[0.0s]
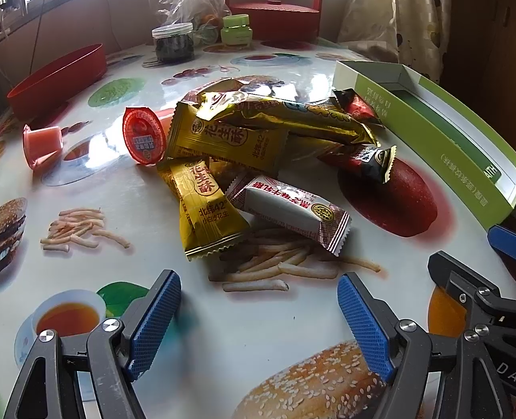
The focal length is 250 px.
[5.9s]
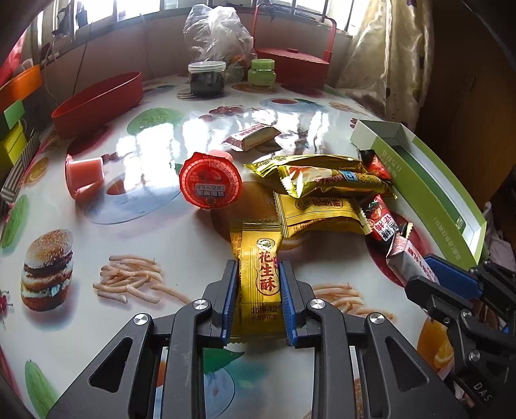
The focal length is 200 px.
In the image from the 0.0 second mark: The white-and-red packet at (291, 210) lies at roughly 12.8 centimeters from the camera.
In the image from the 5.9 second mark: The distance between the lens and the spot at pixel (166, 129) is 22.5 centimeters.
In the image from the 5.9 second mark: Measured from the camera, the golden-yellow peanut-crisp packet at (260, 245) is 12.2 centimeters away.
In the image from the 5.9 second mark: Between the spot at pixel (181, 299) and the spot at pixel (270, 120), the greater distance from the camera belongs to the spot at pixel (270, 120).
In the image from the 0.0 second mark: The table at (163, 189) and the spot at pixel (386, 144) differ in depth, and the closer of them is the table at (163, 189).
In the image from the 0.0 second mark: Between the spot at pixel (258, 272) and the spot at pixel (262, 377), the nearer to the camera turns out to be the spot at pixel (262, 377).
